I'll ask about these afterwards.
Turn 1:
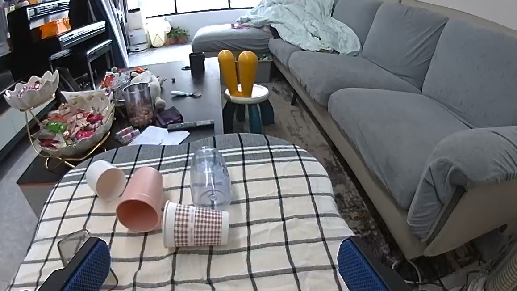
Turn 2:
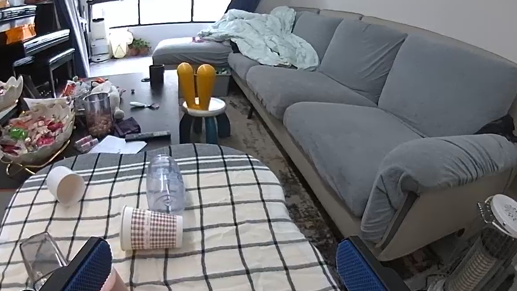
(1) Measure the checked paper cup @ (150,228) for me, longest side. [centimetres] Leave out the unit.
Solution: 9.3
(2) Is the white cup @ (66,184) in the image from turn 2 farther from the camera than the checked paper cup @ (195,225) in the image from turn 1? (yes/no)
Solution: yes
